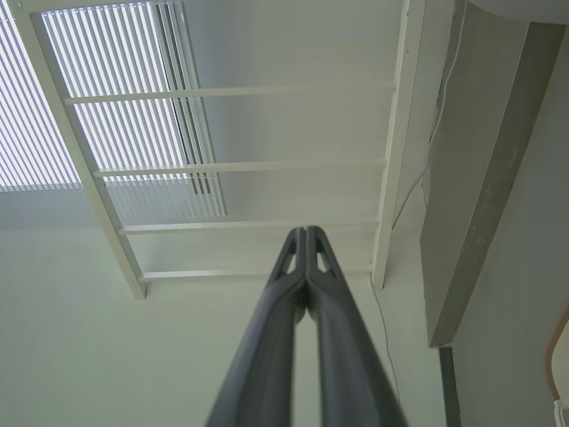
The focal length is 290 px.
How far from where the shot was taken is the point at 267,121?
0.965 metres

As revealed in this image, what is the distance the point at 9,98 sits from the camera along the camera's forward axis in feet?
3.227

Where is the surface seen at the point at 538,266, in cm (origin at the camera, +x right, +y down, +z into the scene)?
(53.1, 11.1, 57.0)

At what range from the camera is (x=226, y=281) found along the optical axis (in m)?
1.061

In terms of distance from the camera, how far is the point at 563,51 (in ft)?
1.572

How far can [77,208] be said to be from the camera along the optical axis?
1162 mm

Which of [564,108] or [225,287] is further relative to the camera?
[225,287]

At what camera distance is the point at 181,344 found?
1017 mm

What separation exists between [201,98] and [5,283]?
3.556 feet

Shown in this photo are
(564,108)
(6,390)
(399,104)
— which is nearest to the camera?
(564,108)

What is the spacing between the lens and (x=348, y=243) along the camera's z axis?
1040 millimetres

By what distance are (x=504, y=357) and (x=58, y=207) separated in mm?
1572

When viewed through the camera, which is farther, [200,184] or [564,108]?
[200,184]

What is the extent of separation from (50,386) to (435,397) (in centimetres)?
132.1

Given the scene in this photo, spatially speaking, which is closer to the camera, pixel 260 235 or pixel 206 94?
pixel 206 94

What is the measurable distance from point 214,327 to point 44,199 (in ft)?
2.807

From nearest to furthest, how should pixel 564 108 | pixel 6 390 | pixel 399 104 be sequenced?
1. pixel 564 108
2. pixel 399 104
3. pixel 6 390

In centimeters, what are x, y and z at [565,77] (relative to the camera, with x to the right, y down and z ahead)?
(50.9, -24.7, 48.0)

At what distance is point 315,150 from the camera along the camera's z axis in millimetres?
1012

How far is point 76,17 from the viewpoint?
2.357 ft

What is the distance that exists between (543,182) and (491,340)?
1.449 feet

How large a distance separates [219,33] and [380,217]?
0.714m

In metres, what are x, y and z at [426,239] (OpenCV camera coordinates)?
(0.487, 0.088, 0.971)
